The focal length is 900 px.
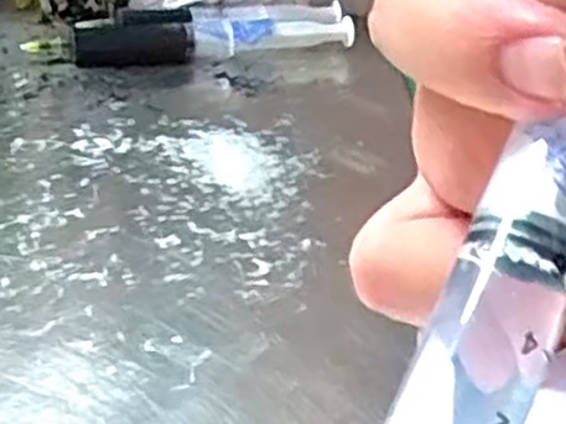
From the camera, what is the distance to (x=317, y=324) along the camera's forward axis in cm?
30.2

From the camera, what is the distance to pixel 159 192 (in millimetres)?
355

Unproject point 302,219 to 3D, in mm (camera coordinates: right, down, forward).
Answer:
(8, 3, 349)

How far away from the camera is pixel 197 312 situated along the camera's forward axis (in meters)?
0.300

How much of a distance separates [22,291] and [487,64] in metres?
0.214

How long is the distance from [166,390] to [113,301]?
0.044 metres

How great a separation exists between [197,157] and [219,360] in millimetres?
119

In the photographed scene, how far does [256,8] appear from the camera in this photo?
48.7 cm

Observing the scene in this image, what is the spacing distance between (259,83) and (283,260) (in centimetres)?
14.4

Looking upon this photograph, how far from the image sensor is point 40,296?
29.9 cm

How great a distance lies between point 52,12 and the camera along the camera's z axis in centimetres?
47.6

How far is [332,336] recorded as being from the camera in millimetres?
299

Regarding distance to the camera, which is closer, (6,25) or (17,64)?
(17,64)

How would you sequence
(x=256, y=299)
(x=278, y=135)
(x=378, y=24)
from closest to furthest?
1. (x=378, y=24)
2. (x=256, y=299)
3. (x=278, y=135)

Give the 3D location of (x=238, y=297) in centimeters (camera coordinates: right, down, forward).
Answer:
(-1.5, 2.9, 30.8)

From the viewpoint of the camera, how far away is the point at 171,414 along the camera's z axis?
26.3 cm

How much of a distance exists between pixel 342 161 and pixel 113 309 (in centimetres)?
13.5

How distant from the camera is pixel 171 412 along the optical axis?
10.38 inches

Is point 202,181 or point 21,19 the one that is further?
point 21,19

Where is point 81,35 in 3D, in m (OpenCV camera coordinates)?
(-0.100, -0.088, 0.437)

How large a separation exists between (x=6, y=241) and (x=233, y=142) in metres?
0.114

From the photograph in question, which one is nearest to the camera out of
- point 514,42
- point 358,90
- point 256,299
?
point 514,42
